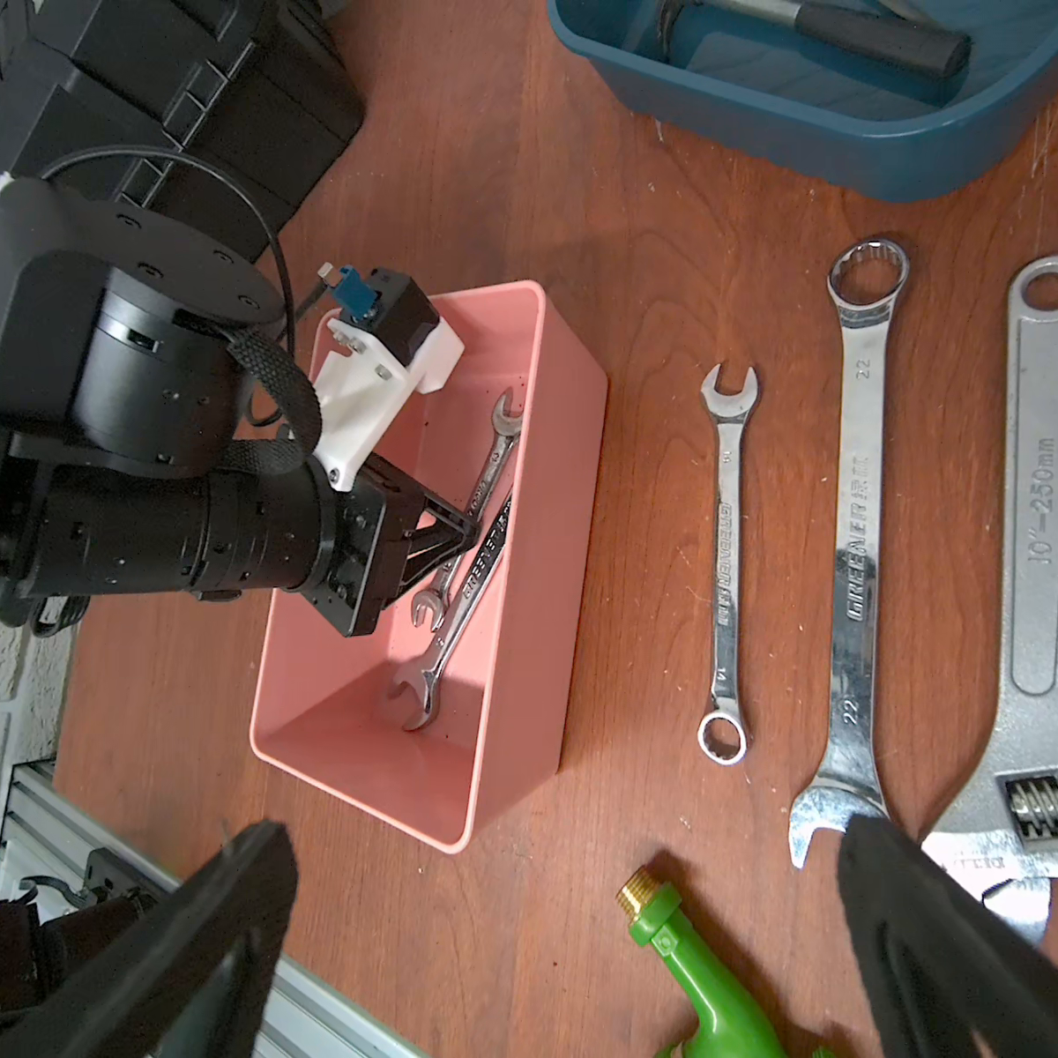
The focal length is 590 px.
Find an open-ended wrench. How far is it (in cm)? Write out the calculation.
Position in the image: (842, 795)
Endpoints: (837, 830), (878, 238)
Size in pixels = sqrt((878 - 837)^2 + (830 - 238)^2) = 593 px
True size ≈ 24.1 cm
Distance = focal length * true size / size in pixels = 590 * 24.1 / 593 = 24.0 cm
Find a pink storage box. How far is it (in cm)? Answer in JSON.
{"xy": [443, 777], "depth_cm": 31.3}
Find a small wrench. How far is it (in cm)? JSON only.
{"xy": [731, 406], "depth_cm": 29.2}
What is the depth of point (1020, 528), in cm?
22.6
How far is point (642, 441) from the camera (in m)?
0.320
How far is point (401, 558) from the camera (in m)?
0.281
